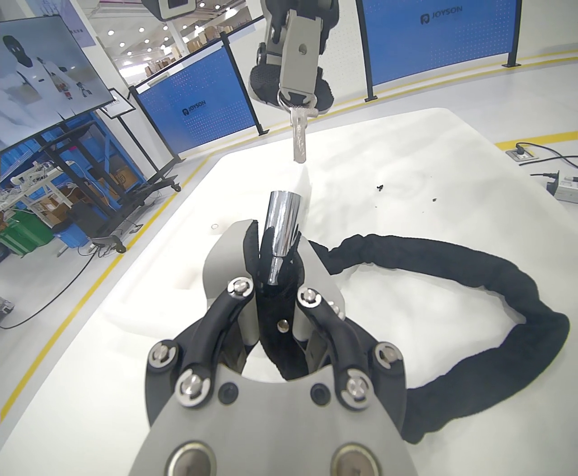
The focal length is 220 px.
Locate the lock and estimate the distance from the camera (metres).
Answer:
(280, 225), 0.109 metres

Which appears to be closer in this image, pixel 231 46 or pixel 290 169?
pixel 290 169

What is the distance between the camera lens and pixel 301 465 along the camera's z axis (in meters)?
0.045

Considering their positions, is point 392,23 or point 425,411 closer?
point 425,411

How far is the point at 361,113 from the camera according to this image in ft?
7.550

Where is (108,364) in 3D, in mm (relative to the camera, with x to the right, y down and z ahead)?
(-193, 140, 234)

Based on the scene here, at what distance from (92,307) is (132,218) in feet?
4.088

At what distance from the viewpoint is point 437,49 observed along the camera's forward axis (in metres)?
2.068

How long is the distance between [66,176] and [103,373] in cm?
271.3

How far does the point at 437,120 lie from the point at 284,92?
1.541 feet

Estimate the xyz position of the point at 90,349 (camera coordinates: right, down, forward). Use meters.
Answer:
(-0.237, 0.136, 0.259)

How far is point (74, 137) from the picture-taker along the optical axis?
1.794 meters

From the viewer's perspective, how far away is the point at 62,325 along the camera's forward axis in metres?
1.383

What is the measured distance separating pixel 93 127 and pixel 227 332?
10.808 feet

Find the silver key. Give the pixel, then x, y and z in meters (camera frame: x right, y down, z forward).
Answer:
[299, 135], at (0.014, -0.067, 0.134)

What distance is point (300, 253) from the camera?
0.109 metres

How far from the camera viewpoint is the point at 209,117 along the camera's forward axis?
9.792 feet

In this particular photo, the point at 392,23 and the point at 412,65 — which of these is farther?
the point at 412,65

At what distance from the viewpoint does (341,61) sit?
2332 millimetres
